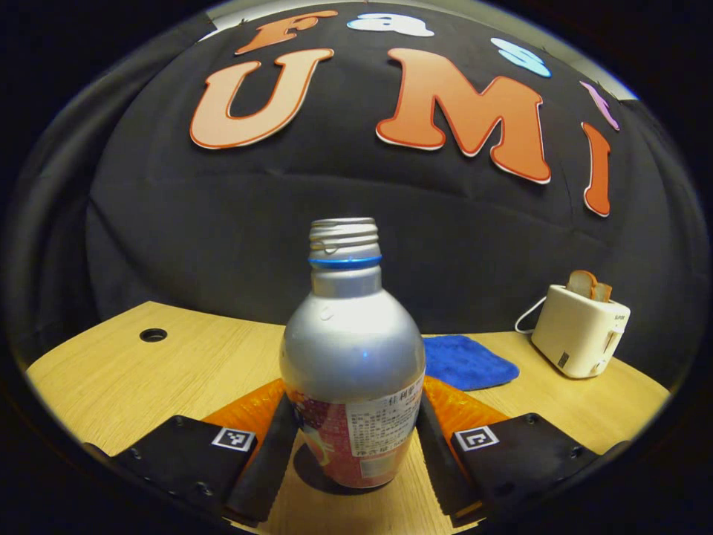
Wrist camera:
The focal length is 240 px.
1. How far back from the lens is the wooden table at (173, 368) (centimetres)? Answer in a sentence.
The estimated depth of the wooden table at (173, 368) from the camera is 21.5 cm.
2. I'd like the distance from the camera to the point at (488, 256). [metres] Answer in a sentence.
Measured from the camera, the point at (488, 256) is 0.392 m away.
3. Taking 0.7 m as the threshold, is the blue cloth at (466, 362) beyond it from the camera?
Nope
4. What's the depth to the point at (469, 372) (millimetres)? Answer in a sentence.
In camera coordinates, the point at (469, 372) has a depth of 272 mm.
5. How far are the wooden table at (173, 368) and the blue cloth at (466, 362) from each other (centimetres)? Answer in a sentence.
The distance separating the wooden table at (173, 368) and the blue cloth at (466, 362) is roughly 41.2 cm.
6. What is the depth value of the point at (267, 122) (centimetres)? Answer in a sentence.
The camera is separated from the point at (267, 122) by 31.3 cm.
